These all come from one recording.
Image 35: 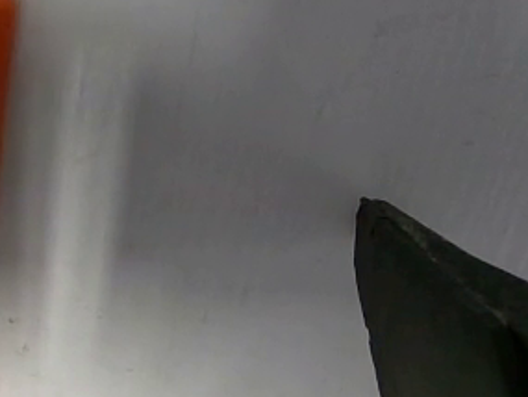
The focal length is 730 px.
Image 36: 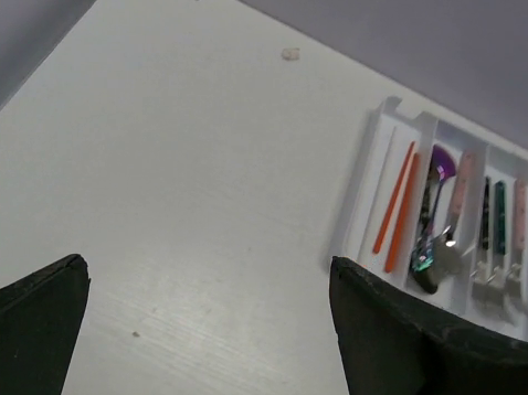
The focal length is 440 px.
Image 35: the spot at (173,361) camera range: 17.2 centimetres
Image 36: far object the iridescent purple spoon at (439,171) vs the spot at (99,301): the iridescent purple spoon at (439,171)
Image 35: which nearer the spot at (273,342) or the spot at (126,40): the spot at (126,40)
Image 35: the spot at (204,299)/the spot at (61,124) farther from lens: the spot at (204,299)
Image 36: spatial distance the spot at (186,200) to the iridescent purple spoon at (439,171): 34.0 centimetres
